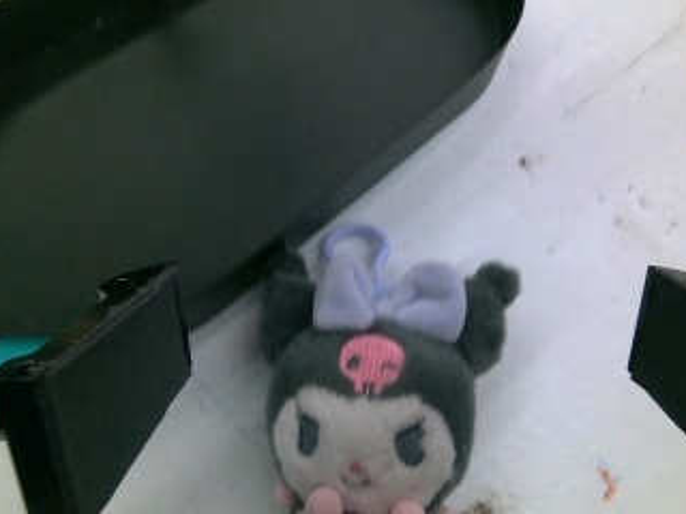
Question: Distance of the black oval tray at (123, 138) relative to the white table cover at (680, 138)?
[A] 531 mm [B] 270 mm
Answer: B

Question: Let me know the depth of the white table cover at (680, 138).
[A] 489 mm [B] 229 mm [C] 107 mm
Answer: B

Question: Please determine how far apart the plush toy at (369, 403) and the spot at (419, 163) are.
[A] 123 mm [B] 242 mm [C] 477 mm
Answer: A

